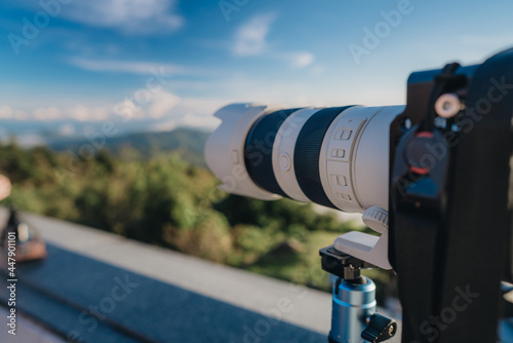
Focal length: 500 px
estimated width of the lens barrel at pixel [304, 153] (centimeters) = 8
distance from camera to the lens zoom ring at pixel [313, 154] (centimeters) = 43
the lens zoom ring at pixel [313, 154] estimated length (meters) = 0.08
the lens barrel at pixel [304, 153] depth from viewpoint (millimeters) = 443
